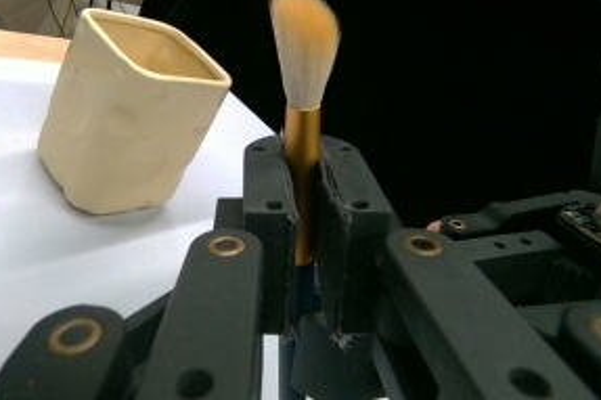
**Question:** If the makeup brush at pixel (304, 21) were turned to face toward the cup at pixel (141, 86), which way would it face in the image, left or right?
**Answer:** left

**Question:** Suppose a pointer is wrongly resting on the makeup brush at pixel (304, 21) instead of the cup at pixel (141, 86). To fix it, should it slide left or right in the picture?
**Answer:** left

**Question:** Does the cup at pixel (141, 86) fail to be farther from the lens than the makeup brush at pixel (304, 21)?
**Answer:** no

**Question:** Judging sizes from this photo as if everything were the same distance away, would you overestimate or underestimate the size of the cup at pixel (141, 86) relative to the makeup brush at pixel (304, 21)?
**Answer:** underestimate

